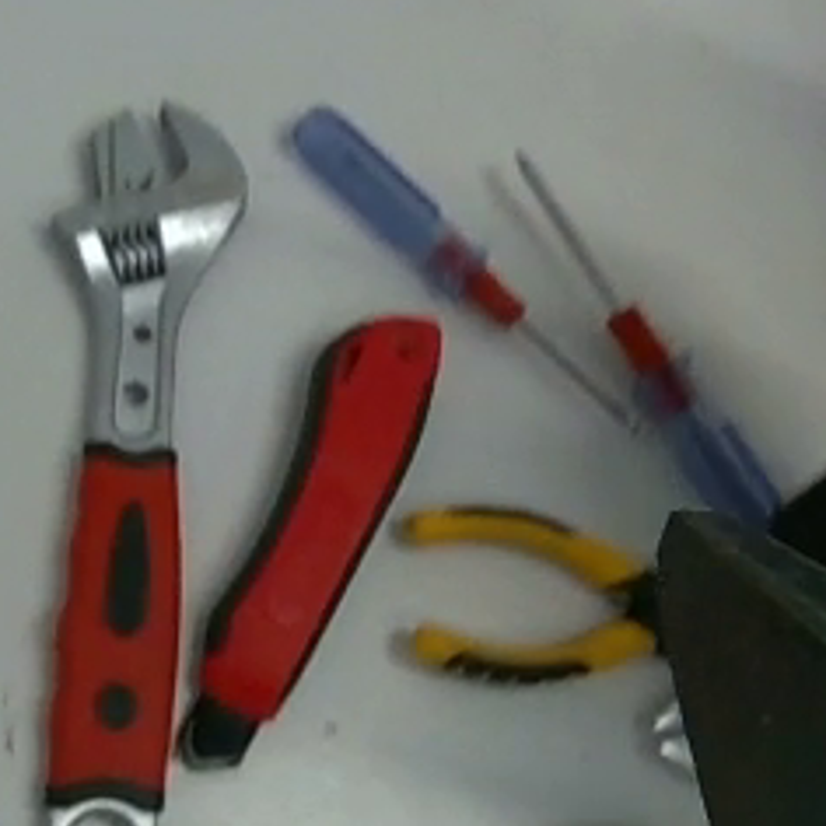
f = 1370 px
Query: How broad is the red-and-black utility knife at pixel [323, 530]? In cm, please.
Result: I'd say 3.0 cm.
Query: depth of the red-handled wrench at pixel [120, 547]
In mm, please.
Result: 402 mm.
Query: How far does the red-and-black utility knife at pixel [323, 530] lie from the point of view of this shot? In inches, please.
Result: Roughly 16.4 in from the viewpoint.
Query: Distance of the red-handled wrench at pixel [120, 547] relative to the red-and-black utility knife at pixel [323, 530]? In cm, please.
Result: Around 6.1 cm, point to point.
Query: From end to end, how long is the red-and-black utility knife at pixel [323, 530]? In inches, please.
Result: It comes to about 6.0 in.
